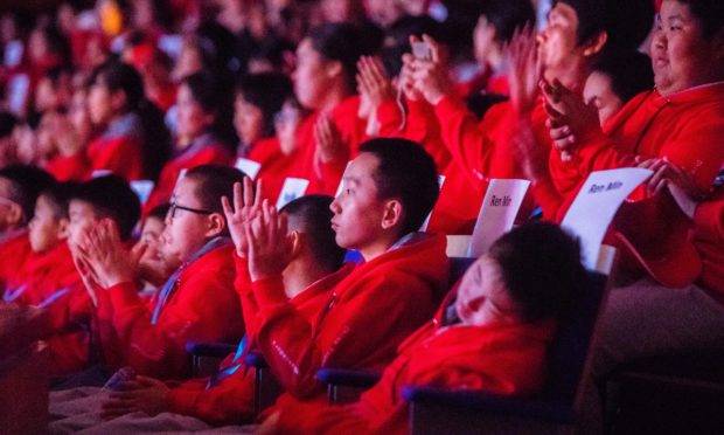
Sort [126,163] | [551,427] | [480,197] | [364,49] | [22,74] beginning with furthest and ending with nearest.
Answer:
[22,74]
[126,163]
[364,49]
[480,197]
[551,427]

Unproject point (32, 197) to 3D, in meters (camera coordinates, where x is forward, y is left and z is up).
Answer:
(9.17, 1.44, 0.09)

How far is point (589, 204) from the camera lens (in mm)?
4773

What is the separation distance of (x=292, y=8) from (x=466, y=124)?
270 inches

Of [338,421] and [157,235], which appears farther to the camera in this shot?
[157,235]

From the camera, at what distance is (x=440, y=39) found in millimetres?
8490

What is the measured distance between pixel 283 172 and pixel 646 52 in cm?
208

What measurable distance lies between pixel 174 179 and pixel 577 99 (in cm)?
483

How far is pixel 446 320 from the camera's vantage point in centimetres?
473

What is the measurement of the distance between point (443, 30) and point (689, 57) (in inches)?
113

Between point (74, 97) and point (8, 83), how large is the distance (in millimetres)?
3620

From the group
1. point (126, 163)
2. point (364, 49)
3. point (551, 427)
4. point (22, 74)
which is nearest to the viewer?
point (551, 427)

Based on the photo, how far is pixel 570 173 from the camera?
5.73 m

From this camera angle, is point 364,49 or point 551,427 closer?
point 551,427

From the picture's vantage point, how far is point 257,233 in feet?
16.9

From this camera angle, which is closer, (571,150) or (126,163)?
(571,150)

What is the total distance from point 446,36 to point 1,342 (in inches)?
169

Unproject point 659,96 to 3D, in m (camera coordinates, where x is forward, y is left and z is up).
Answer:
(5.97, -0.84, 0.34)

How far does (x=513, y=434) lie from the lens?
13.7 ft

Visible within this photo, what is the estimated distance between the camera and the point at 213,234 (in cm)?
667

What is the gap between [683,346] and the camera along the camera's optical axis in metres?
5.44

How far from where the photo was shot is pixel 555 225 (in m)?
4.51

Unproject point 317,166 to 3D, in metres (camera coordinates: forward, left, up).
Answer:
(7.89, 0.17, 0.19)
